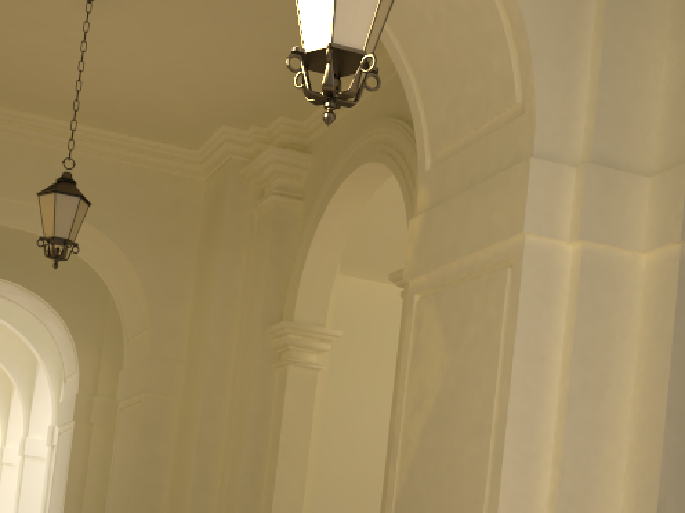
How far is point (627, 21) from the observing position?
733 cm

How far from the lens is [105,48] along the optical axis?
41.2 ft

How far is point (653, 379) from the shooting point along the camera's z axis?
6746 millimetres

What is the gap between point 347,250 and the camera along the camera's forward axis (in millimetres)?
19375

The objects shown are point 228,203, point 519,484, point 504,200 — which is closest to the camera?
point 519,484

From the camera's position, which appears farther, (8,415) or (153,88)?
(8,415)

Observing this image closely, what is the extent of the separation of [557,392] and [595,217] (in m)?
0.98

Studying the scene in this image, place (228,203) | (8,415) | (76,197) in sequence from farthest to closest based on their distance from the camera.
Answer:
(8,415) → (228,203) → (76,197)

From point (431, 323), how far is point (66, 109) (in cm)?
779

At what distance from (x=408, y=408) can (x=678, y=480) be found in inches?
73.4

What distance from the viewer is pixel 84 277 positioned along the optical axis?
19.1 metres

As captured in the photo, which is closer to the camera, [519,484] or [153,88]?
[519,484]

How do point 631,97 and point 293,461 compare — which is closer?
point 631,97

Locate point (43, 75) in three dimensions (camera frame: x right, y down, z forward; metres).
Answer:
(-3.23, -1.94, 13.33)

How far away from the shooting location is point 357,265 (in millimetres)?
20201

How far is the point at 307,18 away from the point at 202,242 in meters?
10.4

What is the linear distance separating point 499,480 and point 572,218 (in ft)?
4.97

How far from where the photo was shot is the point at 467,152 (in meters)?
7.77

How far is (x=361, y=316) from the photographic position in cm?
2089

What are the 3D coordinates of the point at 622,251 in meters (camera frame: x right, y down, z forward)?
(1.54, 0.00, 7.03)

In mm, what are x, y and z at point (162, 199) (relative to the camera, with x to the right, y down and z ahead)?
(-2221, -702, 15134)

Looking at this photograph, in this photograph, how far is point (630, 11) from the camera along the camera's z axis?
289 inches

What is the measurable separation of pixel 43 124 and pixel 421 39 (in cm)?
763
